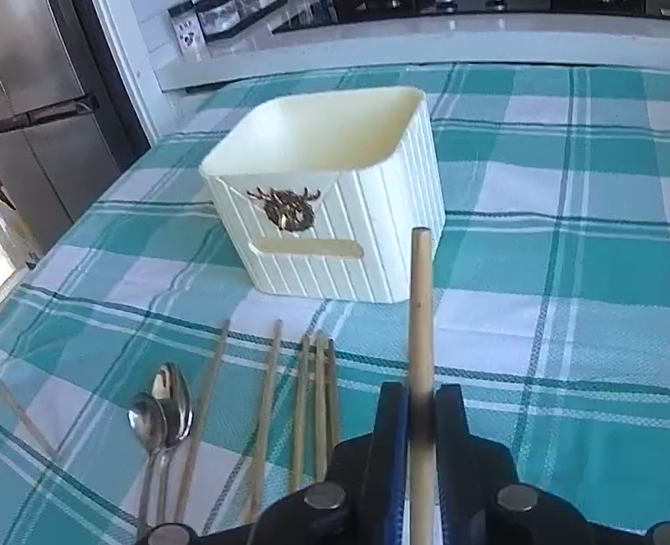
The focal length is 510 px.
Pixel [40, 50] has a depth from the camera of 38.3 inches.
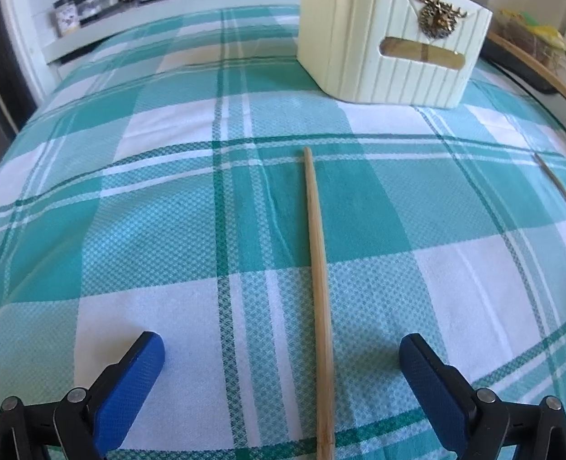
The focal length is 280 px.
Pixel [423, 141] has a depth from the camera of 7.6 inches.
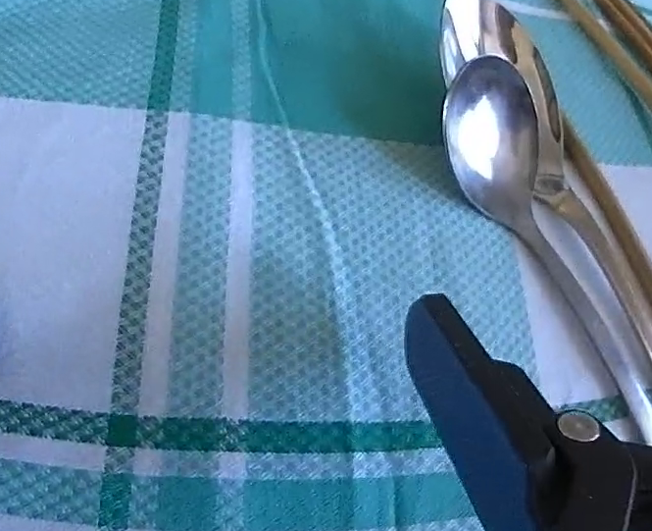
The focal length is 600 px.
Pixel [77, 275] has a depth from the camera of 4.8 inches.
